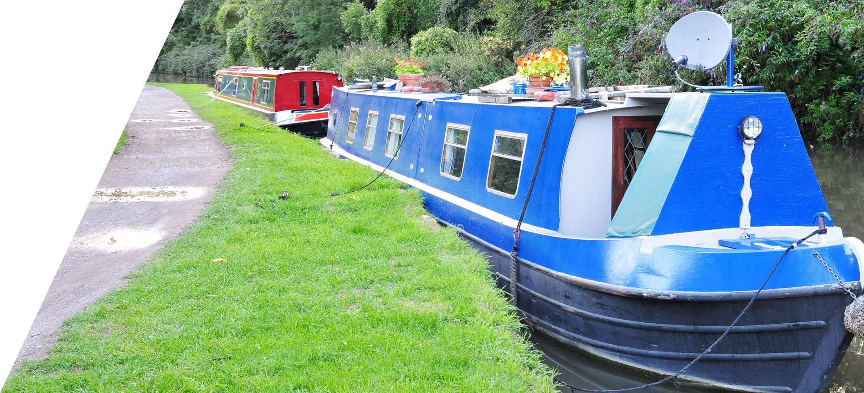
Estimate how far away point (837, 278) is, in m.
4.20
